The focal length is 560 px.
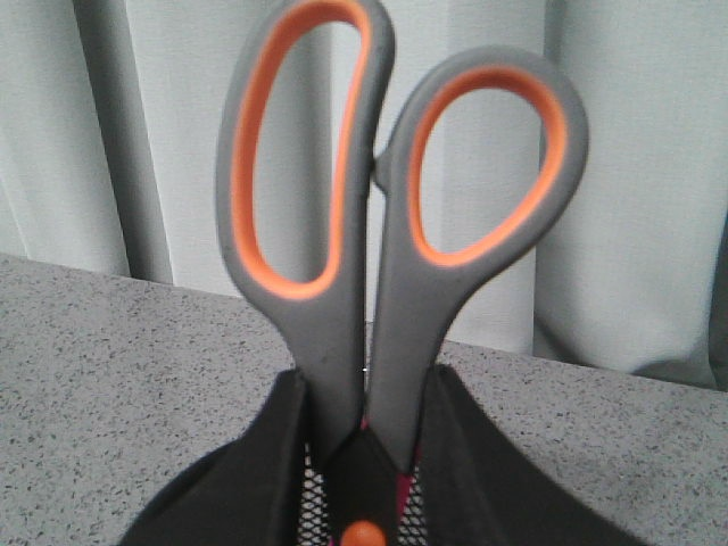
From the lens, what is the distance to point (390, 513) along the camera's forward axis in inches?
4.67

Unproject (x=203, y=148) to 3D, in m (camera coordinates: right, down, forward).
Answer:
(-0.099, -0.068, 0.335)

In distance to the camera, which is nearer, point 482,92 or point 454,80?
point 454,80

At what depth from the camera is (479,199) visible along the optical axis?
303mm

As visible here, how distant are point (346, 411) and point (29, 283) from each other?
0.343m

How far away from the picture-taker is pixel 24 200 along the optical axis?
0.375m

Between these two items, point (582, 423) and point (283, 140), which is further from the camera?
point (283, 140)

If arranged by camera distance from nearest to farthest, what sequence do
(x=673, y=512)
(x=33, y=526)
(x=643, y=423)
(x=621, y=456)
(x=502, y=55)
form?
1. (x=502, y=55)
2. (x=33, y=526)
3. (x=673, y=512)
4. (x=621, y=456)
5. (x=643, y=423)

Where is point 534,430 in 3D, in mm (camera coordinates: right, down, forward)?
(84, 86, 284)

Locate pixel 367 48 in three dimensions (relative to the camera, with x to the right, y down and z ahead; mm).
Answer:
(0, -42, 112)

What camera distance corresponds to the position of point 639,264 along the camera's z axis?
0.339m

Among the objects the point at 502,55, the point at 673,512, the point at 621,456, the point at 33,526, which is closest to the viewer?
the point at 502,55

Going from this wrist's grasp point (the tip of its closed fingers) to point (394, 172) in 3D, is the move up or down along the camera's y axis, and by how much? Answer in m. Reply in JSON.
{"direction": "up", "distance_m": 0.050}

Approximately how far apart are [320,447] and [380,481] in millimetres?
15

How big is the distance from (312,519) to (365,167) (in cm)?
8.0

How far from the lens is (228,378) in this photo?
305 mm

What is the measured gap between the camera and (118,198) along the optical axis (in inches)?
15.45

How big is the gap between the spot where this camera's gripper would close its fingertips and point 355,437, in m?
0.007

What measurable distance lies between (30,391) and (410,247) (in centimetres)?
26.0

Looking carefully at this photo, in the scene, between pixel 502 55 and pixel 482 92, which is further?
pixel 482 92

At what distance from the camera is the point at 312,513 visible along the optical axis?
0.127m

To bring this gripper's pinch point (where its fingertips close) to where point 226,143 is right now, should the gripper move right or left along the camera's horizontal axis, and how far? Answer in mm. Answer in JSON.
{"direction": "left", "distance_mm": 30}

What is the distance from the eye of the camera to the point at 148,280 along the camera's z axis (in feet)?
1.349

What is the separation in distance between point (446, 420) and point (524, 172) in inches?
9.21

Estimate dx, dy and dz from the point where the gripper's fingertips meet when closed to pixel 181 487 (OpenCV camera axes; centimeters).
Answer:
(-4.3, 2.0, 1.1)

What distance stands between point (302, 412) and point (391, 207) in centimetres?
4.4

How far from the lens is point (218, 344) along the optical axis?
33.1 centimetres
